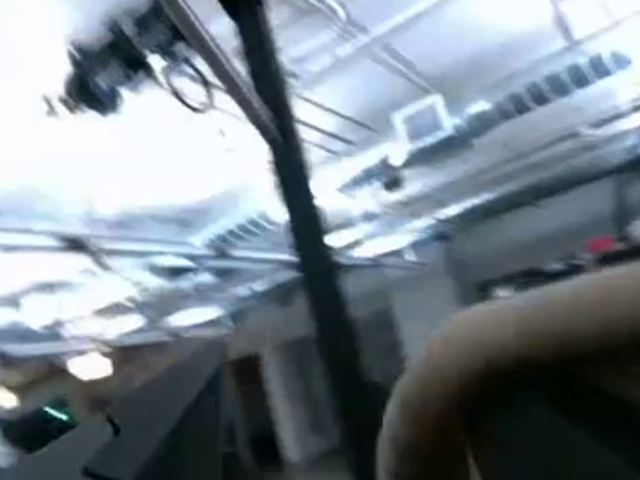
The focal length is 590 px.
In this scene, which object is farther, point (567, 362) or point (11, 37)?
point (11, 37)

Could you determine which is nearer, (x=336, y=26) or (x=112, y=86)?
(x=112, y=86)

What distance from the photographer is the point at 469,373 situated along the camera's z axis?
0.080m

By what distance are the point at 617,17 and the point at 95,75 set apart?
3131mm

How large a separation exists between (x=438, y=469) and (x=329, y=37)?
11.460 feet

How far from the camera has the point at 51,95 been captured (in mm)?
2961

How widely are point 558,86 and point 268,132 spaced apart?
382.7cm

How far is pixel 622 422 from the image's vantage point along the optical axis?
7.3 cm

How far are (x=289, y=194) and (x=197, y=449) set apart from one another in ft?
2.024

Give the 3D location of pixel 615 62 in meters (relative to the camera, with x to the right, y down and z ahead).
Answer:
(1.915, -1.149, 3.974)

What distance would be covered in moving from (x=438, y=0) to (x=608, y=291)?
137.69 inches

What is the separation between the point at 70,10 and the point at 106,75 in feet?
1.060

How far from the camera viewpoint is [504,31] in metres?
3.699

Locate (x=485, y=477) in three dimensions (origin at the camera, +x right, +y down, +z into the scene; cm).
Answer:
(2.5, 3.7, 9.1)

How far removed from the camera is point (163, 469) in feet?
0.214

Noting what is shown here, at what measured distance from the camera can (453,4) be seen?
132.16 inches

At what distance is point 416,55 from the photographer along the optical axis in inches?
146.37

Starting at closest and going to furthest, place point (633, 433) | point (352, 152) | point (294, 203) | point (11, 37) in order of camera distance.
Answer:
1. point (633, 433)
2. point (294, 203)
3. point (11, 37)
4. point (352, 152)

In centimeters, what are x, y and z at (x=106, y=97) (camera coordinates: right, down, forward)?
(-104.7, -69.4, 283.5)

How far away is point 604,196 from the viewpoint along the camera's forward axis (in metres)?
4.861

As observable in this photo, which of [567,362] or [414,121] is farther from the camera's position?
[414,121]

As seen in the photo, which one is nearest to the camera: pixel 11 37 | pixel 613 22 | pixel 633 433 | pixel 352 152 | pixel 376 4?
pixel 633 433

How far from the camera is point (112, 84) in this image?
109.46 inches
